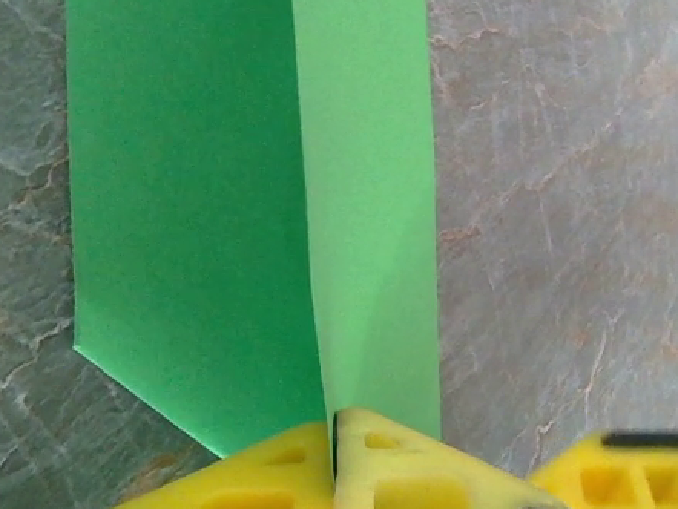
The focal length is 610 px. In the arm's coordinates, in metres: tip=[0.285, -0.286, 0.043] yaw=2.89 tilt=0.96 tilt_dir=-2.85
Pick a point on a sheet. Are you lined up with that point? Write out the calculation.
Sheet: at (190, 158)
Going straight down, the gripper lands at: (254, 415)
Gap right in the picture ≈ -0.014 m
Gap up in the picture ≈ 0.045 m
Picture right, in the arm's axes = (cos(yaw), sin(yaw)) = (cos(2.89), sin(2.89)) = (-0.969, 0.249)
Picture up, in the arm's axes = (-sin(yaw), cos(yaw)) = (-0.249, -0.969)
Move = gap right × picture right + gap up × picture up = -0.014 × (-0.969, 0.249) + 0.045 × (-0.249, -0.969) = (0.002, -0.047) m
Goal = tip + move = (0.285, -0.286) + (0.002, -0.047) = (0.287, -0.333) m
Distance to move = √(0.002² + (-0.047)²) = 0.047 m
Lined up (within 0.02 m)? 0.047 ≥ 0.02, so no
